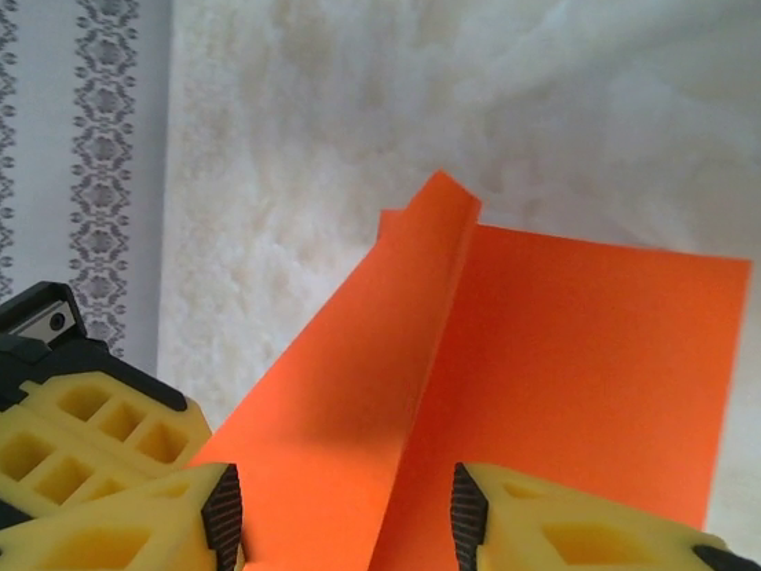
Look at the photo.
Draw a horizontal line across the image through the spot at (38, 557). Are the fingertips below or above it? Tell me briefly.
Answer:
In the image, the fingertips are above the spot at (38, 557).
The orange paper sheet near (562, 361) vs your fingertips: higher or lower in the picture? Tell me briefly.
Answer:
In the picture, the orange paper sheet near (562, 361) appears higher than the fingertips.
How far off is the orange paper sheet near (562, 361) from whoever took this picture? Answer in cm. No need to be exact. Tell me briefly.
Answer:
Maybe 17 centimetres.
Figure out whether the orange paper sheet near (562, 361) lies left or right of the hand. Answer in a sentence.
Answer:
It's right for the orange paper sheet near (562, 361).
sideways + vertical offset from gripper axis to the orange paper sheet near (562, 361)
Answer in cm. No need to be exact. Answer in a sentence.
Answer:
It's 7 centimetres to the right and 2 centimetres down in the gripper's frame.
